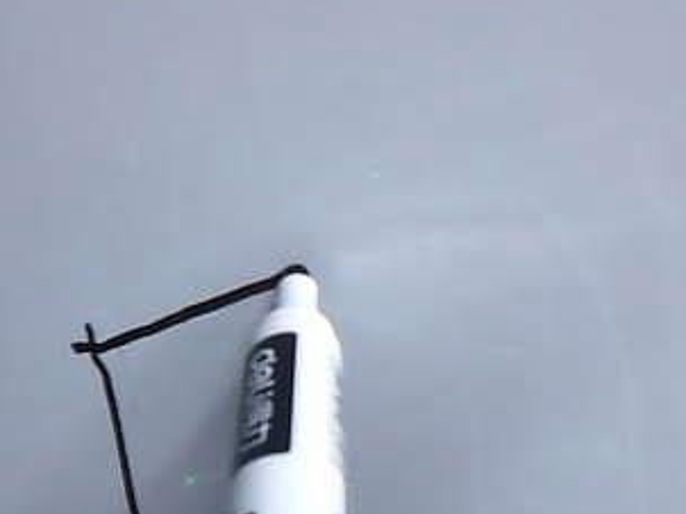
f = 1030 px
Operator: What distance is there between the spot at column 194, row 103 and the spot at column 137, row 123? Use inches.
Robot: 0.4
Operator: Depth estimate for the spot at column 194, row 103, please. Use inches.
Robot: 7.0
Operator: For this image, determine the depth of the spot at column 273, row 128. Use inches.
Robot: 6.9
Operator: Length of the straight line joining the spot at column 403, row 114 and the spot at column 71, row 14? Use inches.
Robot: 2.3
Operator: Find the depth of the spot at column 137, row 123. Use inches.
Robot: 7.0
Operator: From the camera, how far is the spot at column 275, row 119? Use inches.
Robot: 6.9
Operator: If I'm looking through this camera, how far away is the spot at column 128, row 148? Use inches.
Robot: 7.1
